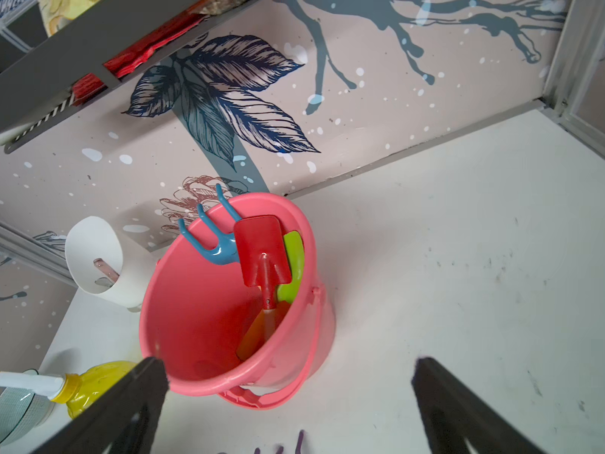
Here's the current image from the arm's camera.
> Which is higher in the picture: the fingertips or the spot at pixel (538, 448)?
The fingertips
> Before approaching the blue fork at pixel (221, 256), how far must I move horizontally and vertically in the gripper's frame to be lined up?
Left 3.8 in; down 4.1 in
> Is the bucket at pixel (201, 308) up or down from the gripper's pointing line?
Down
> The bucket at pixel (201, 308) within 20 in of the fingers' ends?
Yes
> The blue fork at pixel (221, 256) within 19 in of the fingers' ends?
Yes
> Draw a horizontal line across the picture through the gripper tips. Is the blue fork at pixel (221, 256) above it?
Yes
